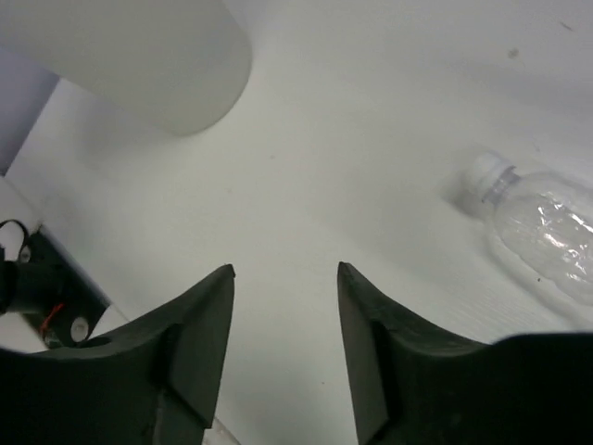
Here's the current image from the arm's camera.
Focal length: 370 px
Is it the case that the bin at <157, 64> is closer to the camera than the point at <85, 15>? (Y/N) N
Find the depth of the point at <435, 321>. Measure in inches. 11.3
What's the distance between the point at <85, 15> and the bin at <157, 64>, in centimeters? 7.4
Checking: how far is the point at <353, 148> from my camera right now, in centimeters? 34.9
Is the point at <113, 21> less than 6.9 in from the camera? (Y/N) N
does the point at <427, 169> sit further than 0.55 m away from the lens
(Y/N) N
